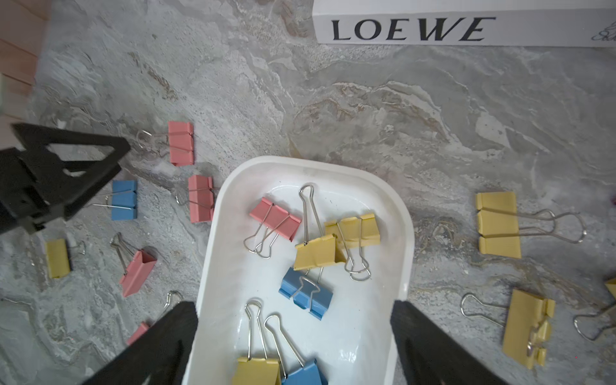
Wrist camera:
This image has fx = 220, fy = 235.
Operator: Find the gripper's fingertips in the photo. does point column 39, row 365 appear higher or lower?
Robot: lower
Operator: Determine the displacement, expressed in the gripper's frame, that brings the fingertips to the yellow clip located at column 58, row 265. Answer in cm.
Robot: left by 34.4cm, then down by 14.2cm, then forward by 16.7cm
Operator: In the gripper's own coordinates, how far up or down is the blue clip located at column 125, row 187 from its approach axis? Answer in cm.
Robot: down by 4.0cm
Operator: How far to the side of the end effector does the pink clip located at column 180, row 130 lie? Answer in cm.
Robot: left by 14.7cm
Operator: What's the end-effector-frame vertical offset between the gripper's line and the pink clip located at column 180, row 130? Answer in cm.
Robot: up by 2.9cm
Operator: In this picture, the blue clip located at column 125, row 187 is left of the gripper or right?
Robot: left
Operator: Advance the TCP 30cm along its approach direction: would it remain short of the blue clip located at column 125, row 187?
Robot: no
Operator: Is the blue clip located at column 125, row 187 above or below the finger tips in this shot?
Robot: above
